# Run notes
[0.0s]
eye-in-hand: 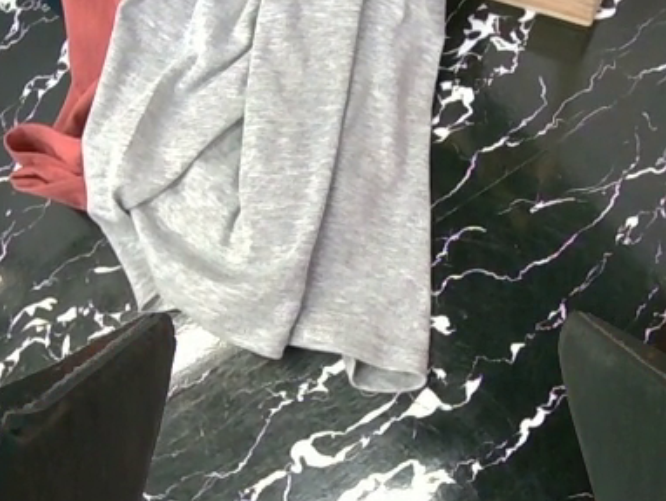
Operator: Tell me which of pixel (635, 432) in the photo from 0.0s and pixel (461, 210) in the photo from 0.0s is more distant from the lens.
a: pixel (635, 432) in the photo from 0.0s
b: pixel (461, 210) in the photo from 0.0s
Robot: b
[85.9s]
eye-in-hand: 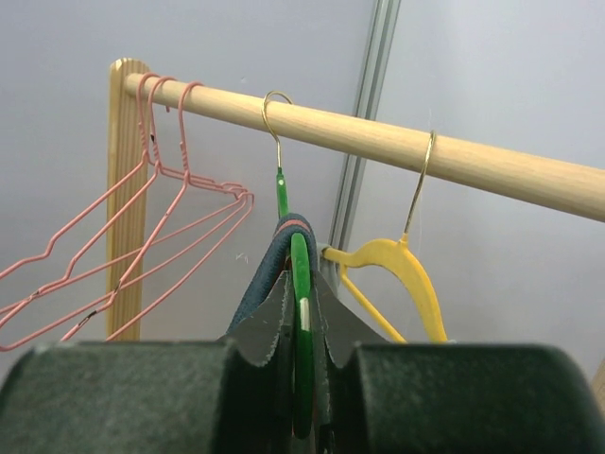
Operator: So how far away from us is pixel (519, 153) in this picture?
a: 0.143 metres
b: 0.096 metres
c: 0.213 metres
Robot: c
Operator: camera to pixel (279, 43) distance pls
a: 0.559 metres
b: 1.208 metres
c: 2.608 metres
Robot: a
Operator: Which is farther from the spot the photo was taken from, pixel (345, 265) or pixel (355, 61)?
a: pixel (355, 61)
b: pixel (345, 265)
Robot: a
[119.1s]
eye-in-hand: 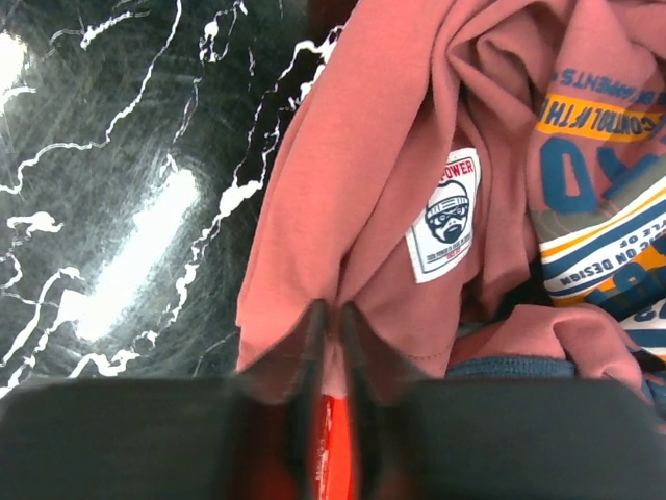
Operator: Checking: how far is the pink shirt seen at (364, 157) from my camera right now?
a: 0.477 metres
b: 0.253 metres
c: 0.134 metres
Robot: c
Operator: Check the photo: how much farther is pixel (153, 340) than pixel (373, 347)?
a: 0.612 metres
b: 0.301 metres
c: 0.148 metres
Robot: c
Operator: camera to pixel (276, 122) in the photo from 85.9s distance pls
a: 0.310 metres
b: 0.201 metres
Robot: a
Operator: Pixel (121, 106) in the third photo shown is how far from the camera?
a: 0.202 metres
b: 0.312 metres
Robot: a
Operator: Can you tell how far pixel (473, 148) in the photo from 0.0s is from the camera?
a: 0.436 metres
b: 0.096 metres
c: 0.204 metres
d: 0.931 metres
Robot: a
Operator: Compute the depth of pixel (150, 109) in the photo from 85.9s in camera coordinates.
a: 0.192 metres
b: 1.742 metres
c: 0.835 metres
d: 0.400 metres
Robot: d
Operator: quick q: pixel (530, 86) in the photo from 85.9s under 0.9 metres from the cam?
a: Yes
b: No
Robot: a
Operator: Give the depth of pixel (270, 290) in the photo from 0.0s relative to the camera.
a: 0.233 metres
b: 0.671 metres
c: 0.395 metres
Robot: c
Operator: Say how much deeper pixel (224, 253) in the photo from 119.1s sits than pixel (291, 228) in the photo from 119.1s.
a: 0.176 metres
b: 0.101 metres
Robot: b
